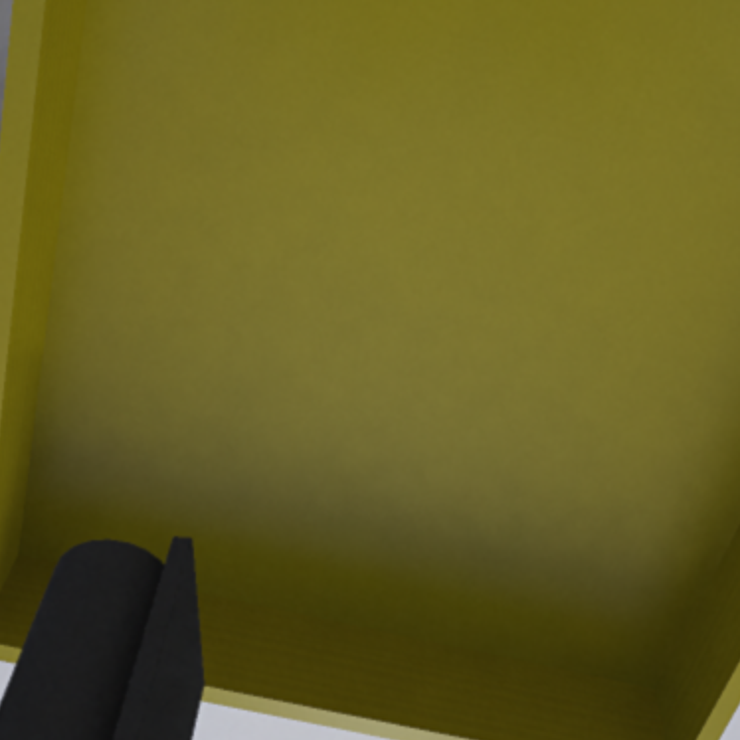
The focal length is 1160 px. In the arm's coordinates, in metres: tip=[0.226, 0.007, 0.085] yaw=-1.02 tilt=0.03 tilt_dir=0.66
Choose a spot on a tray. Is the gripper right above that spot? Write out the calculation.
Tray: pixel (491, 254)
Spot straight below the gripper: (483, 218)
Offset right in the picture ~ 0.002 m
Offset up in the picture ~ -0.008 m
Picture right, in the arm's axes = (cos(yaw), sin(yaw)) = (cos(-1.02), sin(-1.02)) = (0.523, -0.852)
Picture up, in the arm's axes = (-sin(yaw), cos(yaw)) = (0.852, 0.523)
Move = offset right * picture right + offset up * picture up = 0.002 * (0.523, -0.852) + (-0.008) * (0.852, 0.523) = (-0.006, -0.006) m
Target = tip + move = (0.226, 0.007) + (-0.006, -0.006) = (0.220, 0.001) m
Length of the move = sqrt((-0.006)**2 + (-0.006)**2) = 0.008 m
Lined up (within 0.02 m)? 0.008 < 0.02, so yes
